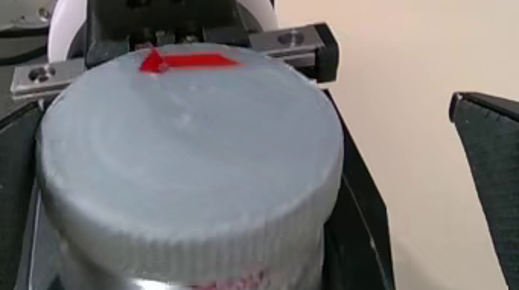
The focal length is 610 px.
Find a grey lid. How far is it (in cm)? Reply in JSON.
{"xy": [183, 173], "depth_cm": 8.1}
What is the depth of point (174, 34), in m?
0.140
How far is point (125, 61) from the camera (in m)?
0.105
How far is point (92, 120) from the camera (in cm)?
9.2
